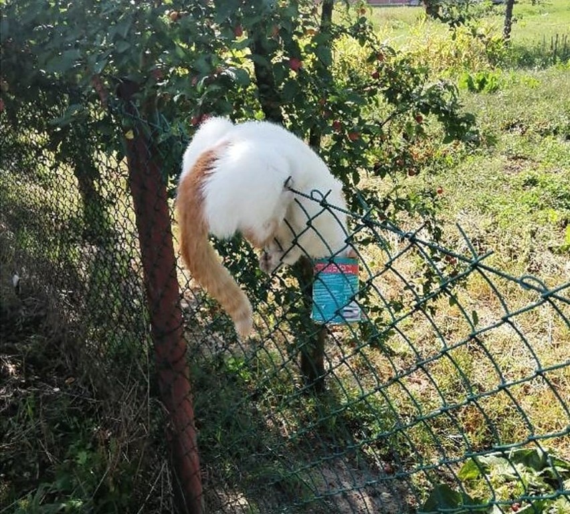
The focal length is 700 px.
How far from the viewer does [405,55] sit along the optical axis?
3010 millimetres

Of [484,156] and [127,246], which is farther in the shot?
[484,156]

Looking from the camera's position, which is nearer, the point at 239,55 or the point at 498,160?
the point at 239,55

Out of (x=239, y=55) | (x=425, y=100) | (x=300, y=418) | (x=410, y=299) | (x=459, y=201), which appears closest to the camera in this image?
(x=239, y=55)

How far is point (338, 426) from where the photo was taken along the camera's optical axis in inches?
118

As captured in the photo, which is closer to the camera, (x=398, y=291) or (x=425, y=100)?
(x=425, y=100)

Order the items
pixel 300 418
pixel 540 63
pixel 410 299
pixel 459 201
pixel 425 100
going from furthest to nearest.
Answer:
pixel 540 63
pixel 459 201
pixel 410 299
pixel 300 418
pixel 425 100

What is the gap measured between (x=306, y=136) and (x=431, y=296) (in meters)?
1.40

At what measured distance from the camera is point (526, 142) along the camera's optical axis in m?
5.97

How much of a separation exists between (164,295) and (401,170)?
1.15 metres

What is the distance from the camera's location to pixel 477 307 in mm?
3900

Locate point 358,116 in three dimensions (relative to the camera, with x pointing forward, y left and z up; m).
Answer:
(2.38, -0.25, 0.48)

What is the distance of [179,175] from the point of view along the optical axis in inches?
78.8

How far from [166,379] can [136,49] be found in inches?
40.2

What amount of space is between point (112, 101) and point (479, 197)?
3536 millimetres

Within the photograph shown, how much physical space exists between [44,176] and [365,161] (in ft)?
5.33

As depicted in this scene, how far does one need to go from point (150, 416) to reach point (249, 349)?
121 cm

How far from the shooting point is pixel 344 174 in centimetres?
252

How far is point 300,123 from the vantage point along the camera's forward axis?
7.86 feet

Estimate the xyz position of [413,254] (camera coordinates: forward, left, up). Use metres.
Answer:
(4.07, -0.75, 0.01)

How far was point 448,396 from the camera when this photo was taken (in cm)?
318

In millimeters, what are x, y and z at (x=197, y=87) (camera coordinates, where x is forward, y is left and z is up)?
(1629, 205, 397)

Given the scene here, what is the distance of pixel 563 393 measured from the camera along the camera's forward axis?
10.4ft
